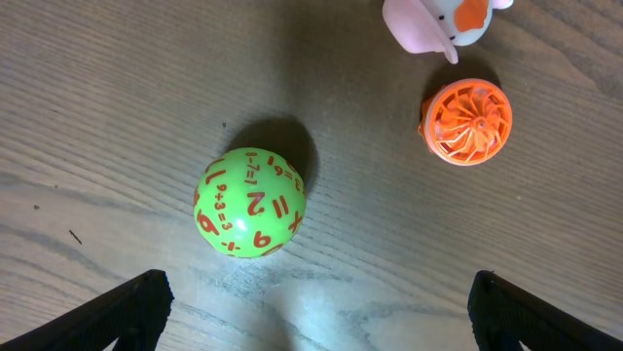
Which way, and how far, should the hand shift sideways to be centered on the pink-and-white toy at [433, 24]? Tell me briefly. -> 6 cm right, approximately.
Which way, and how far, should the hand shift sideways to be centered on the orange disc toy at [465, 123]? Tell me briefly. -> 9 cm right, approximately.
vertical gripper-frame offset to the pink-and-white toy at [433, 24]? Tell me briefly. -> You need 7 cm up.
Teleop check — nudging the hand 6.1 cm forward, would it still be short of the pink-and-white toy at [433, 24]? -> Yes
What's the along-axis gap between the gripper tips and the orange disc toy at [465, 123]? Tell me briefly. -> Still 11 cm.
